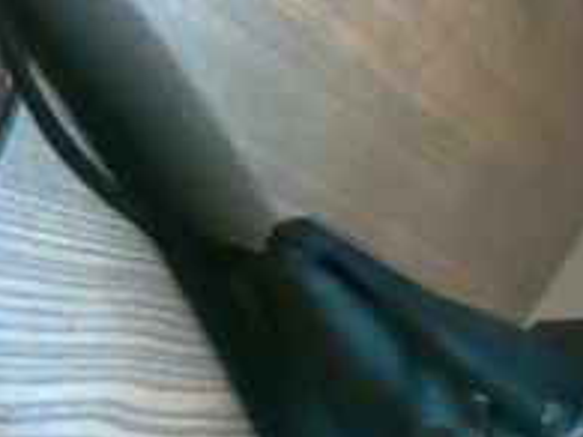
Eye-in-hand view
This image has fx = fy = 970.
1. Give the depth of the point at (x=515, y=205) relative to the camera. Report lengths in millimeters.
roughly 826 mm
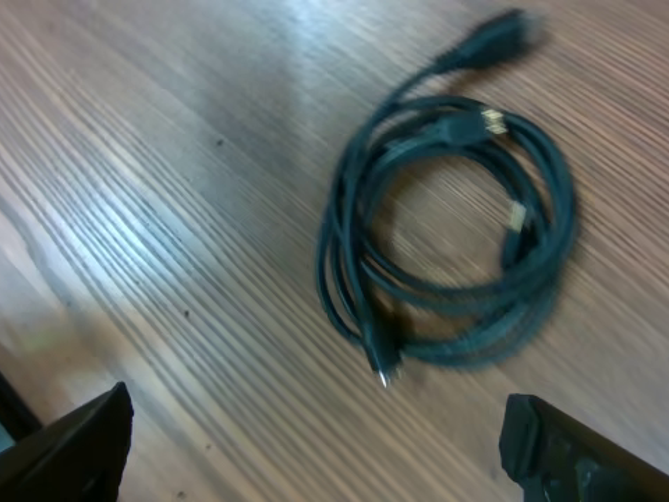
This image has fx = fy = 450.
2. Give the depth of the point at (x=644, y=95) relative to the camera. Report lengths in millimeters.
roughly 208 mm
